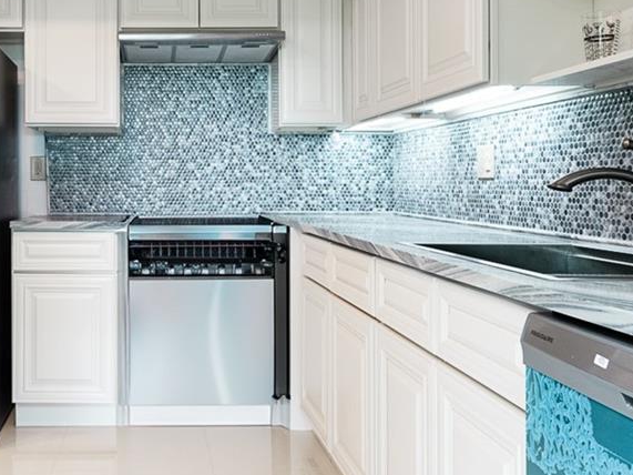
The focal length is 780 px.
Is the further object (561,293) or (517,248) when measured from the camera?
(517,248)

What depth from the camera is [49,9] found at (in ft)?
11.5

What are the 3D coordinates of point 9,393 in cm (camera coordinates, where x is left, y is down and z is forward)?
(142, 71, 345)

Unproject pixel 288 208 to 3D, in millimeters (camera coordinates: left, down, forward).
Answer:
(173, -167, 4148)

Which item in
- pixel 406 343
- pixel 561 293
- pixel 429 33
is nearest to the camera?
pixel 561 293

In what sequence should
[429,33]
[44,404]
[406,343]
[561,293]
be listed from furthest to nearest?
[44,404] → [429,33] → [406,343] → [561,293]

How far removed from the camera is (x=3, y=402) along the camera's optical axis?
336cm

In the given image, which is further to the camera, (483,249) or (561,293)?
(483,249)

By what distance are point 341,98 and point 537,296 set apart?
2568 mm

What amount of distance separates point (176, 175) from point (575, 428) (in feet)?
9.82

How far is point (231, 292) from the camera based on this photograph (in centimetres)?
347

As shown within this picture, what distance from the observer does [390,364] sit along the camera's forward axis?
219cm

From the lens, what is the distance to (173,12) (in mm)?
3606

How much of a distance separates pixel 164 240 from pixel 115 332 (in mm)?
461

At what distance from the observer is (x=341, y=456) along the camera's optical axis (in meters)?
2.76

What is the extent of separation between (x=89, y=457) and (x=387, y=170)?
2130mm

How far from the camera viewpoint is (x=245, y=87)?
406 centimetres

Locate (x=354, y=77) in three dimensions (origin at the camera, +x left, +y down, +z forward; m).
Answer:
(-0.15, -0.77, 3.70)

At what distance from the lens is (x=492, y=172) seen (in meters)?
3.08

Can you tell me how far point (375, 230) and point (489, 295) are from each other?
144cm

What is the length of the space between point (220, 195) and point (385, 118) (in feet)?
3.59

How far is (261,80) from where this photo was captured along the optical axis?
4080 millimetres
